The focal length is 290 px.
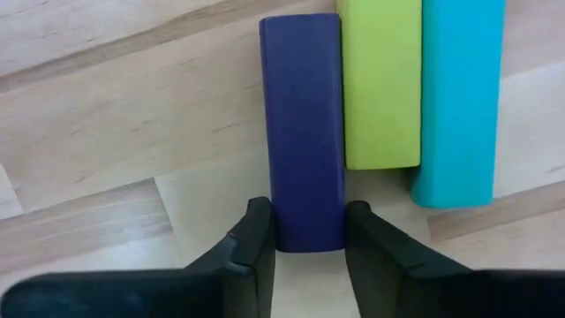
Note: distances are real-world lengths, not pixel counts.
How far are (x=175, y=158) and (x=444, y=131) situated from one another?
9.1 cm

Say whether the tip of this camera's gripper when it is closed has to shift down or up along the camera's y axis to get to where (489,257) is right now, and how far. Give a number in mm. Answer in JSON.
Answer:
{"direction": "down", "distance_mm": 18}

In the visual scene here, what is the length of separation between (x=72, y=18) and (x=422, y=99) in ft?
0.386

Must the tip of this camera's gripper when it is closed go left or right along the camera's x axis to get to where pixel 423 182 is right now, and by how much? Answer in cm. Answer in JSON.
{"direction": "right", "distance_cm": 3.5}

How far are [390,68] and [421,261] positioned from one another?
0.176ft

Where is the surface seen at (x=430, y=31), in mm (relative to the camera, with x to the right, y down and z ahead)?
(42, -38, 83)

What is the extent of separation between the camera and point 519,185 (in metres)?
0.105

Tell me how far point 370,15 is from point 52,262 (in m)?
0.145

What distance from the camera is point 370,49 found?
0.271 ft

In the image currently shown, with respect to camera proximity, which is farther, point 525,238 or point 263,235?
point 525,238

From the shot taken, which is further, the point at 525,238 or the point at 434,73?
the point at 525,238

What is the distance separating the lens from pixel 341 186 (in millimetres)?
92

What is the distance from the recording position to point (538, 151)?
102mm

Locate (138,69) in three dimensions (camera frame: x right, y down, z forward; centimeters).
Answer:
(-5.1, -3.2, 9.8)

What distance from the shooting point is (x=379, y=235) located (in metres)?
0.075

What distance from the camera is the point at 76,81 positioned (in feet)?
0.325

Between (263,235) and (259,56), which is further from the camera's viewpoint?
(259,56)

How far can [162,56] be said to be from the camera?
0.097 meters

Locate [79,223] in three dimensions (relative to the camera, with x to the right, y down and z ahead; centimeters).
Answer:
(-7.9, 2.4, 10.8)

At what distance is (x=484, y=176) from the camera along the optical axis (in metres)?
0.089

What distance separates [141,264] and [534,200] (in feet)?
0.497

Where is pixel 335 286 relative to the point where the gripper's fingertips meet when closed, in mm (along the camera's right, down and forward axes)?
(10, 30, 3)

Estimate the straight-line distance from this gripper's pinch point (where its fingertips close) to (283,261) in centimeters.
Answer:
2.2

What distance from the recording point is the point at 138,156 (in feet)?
0.340

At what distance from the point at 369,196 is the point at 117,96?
97 mm
